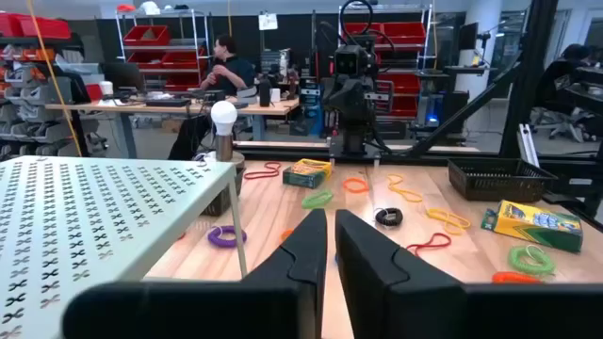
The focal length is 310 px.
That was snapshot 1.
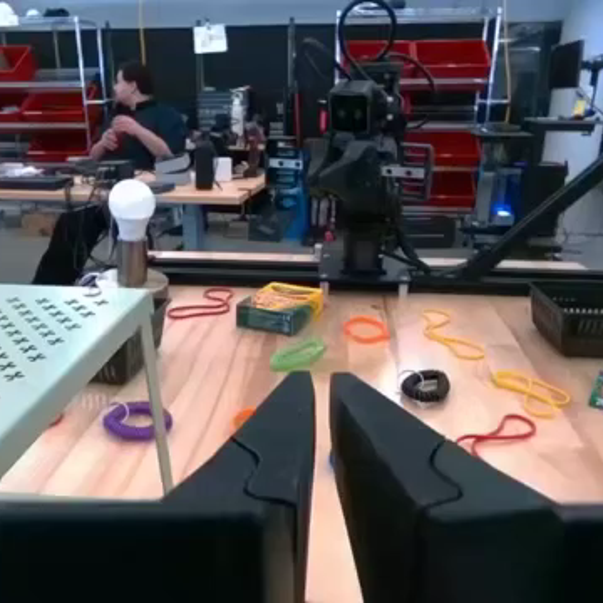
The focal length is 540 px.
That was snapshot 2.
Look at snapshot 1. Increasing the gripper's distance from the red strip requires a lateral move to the left.
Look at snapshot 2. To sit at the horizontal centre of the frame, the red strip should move left.
